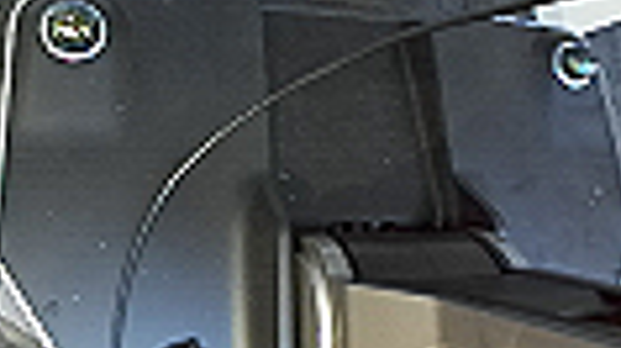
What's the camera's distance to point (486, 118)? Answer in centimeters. 54.6 cm
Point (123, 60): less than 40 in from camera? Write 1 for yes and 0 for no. 1
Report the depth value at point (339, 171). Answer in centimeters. 49.5 cm
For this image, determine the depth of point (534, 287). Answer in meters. 0.309 m
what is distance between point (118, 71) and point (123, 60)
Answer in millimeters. 11 mm
